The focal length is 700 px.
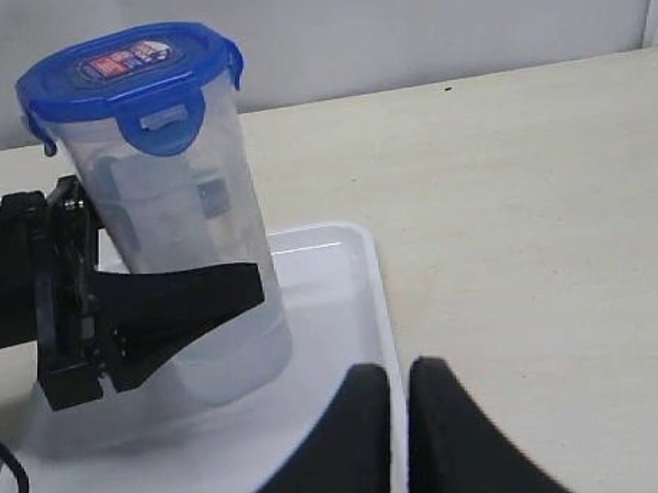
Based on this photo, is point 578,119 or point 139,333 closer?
point 139,333

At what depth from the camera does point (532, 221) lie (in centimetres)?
45.7

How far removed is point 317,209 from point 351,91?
0.220 m

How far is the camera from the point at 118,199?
0.296 metres

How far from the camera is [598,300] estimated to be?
384 millimetres

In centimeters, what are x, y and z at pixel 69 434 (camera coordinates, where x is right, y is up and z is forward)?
(-13.3, -9.7, 37.4)

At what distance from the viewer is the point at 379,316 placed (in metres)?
0.393

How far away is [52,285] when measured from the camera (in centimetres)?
27.4

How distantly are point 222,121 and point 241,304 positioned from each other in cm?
7.8

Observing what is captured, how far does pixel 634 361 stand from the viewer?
0.343m

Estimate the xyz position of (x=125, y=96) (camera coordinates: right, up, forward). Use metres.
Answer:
(-0.074, 0.055, 0.264)

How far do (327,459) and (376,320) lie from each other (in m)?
0.311

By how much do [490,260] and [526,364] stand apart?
0.093 m

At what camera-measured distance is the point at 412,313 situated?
0.402 metres

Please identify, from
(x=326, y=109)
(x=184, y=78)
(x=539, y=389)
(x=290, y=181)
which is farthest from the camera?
(x=326, y=109)

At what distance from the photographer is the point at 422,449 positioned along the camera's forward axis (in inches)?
3.70

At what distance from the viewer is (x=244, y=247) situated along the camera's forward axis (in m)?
0.343

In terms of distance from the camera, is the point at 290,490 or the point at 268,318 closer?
the point at 290,490

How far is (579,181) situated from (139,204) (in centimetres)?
31.7

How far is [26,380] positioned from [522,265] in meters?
0.297

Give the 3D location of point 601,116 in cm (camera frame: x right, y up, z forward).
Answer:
(22.0, 10.5, 56.3)

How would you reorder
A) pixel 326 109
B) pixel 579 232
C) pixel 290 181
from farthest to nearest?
pixel 326 109 → pixel 290 181 → pixel 579 232
